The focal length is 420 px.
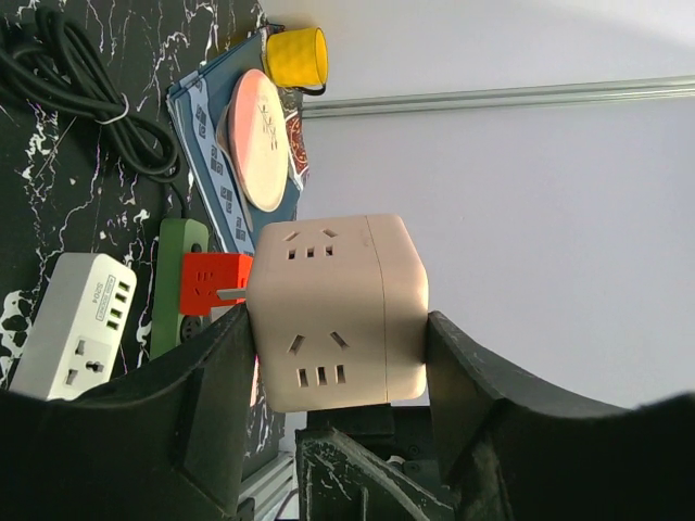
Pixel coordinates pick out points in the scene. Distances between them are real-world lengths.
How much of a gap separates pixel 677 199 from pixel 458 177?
403mm

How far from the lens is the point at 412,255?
140mm

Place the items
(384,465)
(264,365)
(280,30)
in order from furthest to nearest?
(280,30)
(384,465)
(264,365)

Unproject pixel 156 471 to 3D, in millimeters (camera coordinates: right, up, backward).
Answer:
(-29, -32, -64)

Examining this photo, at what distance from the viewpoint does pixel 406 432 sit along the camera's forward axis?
25.1cm

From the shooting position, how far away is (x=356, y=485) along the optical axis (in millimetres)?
151

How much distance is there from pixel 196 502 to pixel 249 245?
55.8 centimetres

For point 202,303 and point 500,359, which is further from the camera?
point 202,303

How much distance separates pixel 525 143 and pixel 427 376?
84.1 cm

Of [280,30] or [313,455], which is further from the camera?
[280,30]

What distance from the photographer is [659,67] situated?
2.552ft

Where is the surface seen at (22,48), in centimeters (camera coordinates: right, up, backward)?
(-20.3, 13.4, -26.0)

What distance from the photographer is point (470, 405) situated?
0.088 meters

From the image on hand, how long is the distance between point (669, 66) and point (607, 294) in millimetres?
437

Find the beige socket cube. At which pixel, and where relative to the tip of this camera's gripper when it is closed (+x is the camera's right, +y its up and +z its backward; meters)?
[338, 315], offset (-0.001, 0.004, 0.021)

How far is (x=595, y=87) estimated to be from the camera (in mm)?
825

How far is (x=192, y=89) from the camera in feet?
1.513

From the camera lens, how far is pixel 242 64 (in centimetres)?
60.1
